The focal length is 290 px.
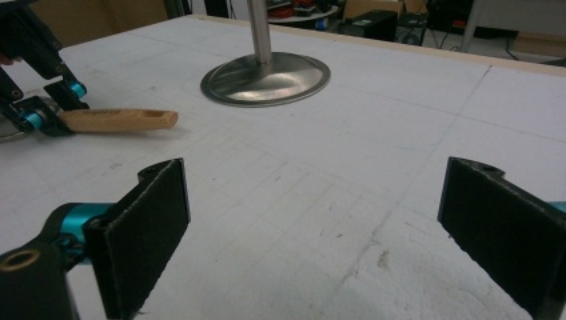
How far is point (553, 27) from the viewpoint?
1452mm

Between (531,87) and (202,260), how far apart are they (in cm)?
33.0

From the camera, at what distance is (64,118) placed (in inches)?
10.18

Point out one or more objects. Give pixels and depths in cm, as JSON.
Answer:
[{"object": "handle", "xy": [115, 120], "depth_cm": 24.7}]

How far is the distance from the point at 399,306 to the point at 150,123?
8.67 inches

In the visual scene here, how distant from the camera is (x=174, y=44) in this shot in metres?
0.473

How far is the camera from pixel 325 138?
234 millimetres

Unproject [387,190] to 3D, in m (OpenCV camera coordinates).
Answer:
(0.066, 0.019, 0.183)

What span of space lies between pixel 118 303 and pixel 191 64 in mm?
378

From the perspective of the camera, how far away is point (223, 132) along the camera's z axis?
0.250m

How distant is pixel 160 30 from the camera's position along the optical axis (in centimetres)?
56.0

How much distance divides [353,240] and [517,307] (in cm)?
7.4

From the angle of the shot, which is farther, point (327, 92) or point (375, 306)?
point (327, 92)

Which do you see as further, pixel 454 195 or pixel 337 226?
pixel 337 226

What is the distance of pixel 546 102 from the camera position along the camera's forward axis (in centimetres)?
25.4

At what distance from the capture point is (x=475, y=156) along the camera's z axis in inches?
7.97

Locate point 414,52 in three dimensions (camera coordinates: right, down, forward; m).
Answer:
(0.168, -0.137, 0.370)

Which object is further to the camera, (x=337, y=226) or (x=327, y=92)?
(x=327, y=92)
